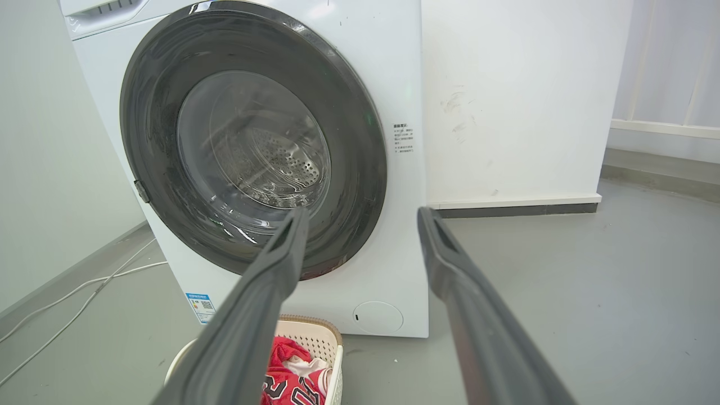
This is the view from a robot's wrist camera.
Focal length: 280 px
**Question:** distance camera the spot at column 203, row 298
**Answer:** 27.6 inches.

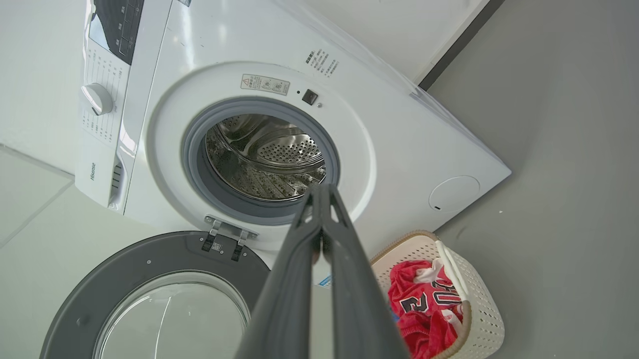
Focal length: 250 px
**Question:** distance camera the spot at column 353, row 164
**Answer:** 20.7 inches.

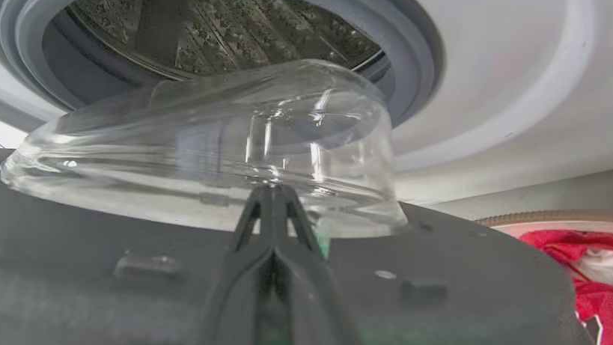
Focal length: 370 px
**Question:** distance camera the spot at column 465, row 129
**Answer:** 14.2 inches.

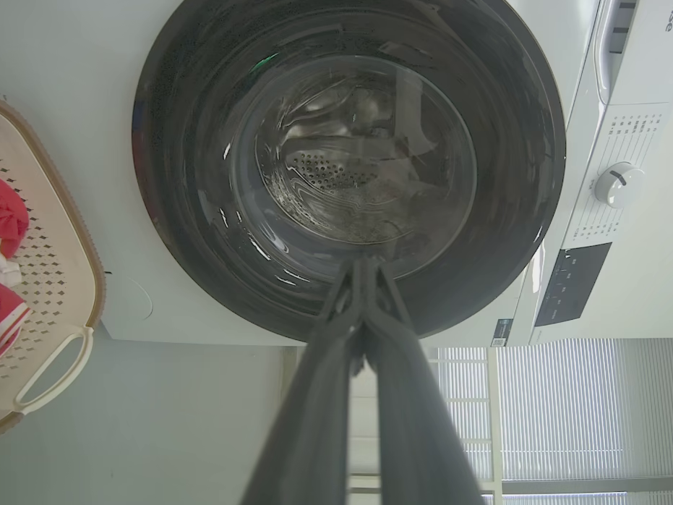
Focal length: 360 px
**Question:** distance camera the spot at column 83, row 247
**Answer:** 18.8 inches.

